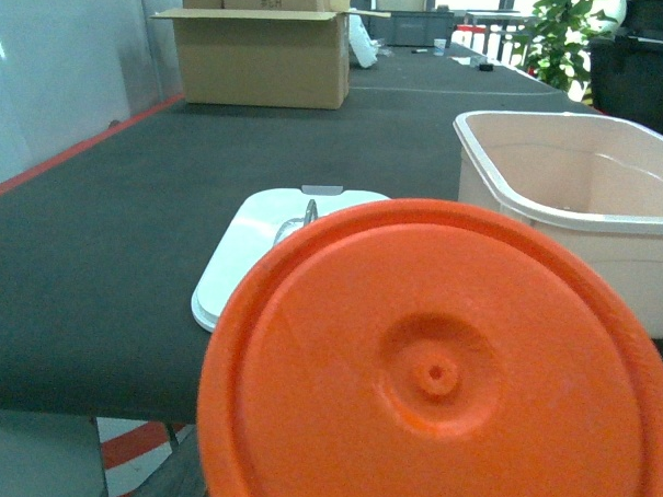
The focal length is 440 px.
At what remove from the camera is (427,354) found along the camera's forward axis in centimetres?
7.7

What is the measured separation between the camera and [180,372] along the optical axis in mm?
414

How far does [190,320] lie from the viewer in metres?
0.461

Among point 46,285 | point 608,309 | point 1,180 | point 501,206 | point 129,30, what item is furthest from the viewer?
point 129,30

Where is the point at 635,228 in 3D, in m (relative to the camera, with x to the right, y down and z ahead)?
(0.228, -0.015, 0.326)

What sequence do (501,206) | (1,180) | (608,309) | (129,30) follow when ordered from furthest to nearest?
1. (129,30)
2. (1,180)
3. (501,206)
4. (608,309)

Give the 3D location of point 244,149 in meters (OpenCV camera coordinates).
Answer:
(-0.183, -0.210, 0.946)

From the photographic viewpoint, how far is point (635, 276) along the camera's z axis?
0.365 metres

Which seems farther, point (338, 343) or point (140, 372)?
point (140, 372)

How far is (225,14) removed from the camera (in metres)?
1.107

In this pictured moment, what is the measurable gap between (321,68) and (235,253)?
82.9 cm

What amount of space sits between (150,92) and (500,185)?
3.984ft

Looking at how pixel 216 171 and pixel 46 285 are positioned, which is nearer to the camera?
pixel 46 285

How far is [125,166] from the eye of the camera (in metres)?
0.854

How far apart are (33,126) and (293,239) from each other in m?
1.008

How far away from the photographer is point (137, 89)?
1.229 meters

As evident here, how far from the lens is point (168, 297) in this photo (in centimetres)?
49.4

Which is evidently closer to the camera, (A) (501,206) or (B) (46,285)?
(A) (501,206)

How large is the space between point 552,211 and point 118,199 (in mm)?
644

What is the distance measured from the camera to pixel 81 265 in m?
0.551

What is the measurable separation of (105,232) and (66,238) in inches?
1.96

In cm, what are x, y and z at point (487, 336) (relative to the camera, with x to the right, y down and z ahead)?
(2.7, 1.5, 7.5)

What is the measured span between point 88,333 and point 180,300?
93 millimetres
